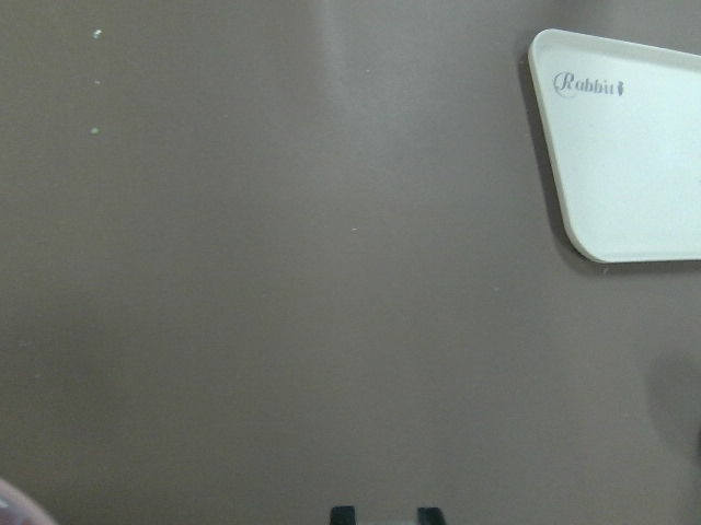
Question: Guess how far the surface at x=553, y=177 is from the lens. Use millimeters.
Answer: I'd estimate 452 millimeters.

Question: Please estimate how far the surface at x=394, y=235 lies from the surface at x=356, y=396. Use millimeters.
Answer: My estimate is 119 millimeters.

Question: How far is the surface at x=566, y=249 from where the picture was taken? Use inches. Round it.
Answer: The depth is 17 inches.

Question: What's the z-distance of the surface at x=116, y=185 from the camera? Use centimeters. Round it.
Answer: Around 31 centimeters.

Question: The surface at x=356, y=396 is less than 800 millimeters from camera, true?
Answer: Yes

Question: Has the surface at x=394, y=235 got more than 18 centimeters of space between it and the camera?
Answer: Yes

